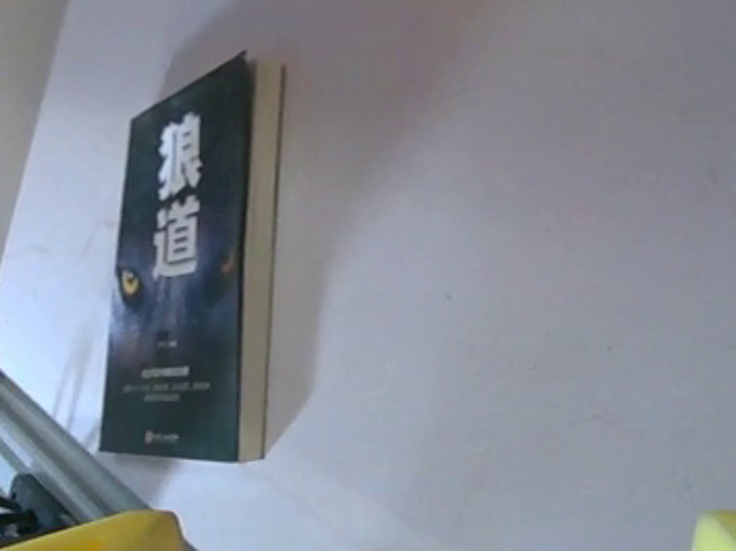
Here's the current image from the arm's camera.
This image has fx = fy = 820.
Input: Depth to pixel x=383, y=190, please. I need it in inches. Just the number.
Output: 14.7
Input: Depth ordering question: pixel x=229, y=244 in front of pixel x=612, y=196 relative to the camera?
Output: nope
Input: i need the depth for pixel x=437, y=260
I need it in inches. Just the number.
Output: 13.4
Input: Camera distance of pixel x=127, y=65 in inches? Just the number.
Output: 23.2
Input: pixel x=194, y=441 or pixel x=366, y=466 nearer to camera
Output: pixel x=366, y=466
